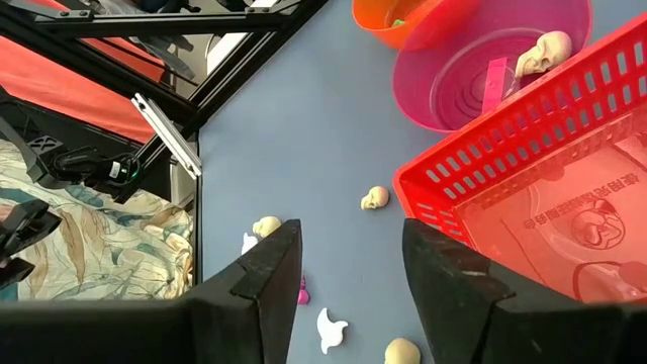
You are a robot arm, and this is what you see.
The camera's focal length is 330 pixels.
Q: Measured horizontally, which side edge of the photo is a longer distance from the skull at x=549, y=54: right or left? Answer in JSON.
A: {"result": "left"}
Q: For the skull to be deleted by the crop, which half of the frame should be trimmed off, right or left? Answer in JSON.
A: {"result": "right"}
